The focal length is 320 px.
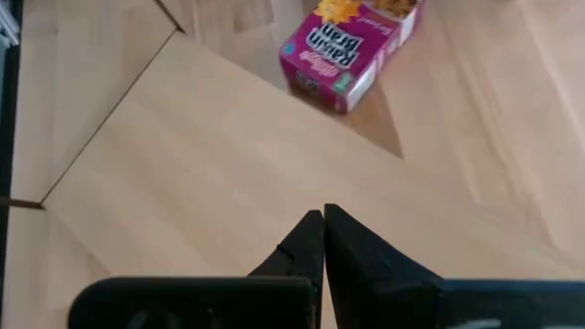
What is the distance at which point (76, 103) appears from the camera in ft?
1.167

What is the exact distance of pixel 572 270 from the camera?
19.8 centimetres

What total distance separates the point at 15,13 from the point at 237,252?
1.450 ft

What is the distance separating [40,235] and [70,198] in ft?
0.287

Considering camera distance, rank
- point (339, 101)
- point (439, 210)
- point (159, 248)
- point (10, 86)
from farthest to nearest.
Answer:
point (10, 86) → point (339, 101) → point (159, 248) → point (439, 210)

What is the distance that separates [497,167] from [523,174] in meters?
0.019

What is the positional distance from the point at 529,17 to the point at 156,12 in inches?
14.96

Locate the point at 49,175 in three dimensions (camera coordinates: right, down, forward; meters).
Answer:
(-0.259, 0.012, 0.340)

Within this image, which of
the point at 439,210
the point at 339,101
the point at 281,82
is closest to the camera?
the point at 439,210

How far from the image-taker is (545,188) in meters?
0.251

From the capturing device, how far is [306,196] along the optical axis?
0.790 feet

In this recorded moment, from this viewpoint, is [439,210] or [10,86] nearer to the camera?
[439,210]

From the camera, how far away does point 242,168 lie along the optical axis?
25.5 centimetres

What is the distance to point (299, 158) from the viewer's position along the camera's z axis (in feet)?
0.817

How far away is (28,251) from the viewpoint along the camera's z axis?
12.71 inches

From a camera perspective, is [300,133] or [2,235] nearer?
[300,133]

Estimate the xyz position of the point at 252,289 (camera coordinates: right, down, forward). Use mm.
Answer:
(-4, 14, 35)

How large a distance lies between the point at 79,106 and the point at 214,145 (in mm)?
200

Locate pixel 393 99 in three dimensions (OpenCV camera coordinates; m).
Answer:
(0.091, -0.059, 0.291)

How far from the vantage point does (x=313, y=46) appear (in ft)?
0.904

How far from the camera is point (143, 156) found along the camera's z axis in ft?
0.901

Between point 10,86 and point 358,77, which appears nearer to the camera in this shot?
point 358,77

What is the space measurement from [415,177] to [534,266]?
0.090m
